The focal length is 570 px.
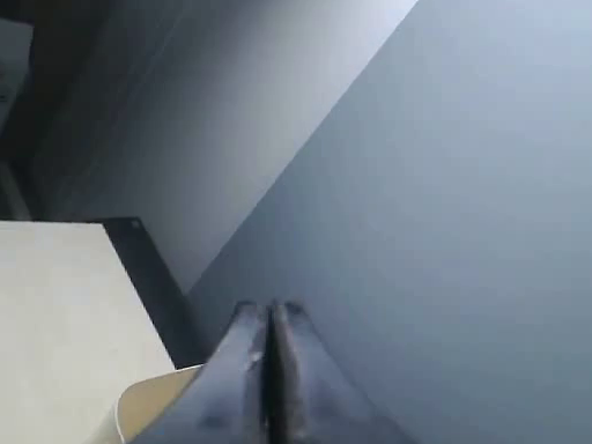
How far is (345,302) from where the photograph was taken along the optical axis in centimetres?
108.8

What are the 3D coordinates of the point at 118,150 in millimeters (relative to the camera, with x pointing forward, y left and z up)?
(1687, 534, 214)

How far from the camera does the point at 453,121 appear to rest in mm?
949

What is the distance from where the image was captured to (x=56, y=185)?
1.94 metres

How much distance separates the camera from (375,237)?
3.438ft

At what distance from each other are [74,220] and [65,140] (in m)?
0.29

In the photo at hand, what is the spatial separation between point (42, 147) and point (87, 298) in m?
1.25

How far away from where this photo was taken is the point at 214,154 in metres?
1.40

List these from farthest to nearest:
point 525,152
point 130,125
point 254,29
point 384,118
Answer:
point 130,125 → point 254,29 → point 384,118 → point 525,152

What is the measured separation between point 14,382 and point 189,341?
55.9 centimetres

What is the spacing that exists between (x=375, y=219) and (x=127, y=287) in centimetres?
46.4

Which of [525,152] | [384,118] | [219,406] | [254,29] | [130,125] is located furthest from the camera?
[130,125]

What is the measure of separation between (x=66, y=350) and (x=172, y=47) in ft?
3.11

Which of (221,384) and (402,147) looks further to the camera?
(402,147)

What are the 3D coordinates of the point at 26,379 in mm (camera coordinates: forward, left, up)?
(776, 364, -212)

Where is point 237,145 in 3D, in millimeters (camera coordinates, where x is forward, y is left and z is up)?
(1343, 139, 183)

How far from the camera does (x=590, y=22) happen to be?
0.81m

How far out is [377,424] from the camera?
0.08 m

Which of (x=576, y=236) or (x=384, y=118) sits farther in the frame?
(x=384, y=118)

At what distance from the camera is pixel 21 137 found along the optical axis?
1937 millimetres

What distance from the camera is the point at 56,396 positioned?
31.00 inches

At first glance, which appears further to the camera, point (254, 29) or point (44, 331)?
point (254, 29)

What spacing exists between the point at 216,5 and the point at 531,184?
91.4 cm
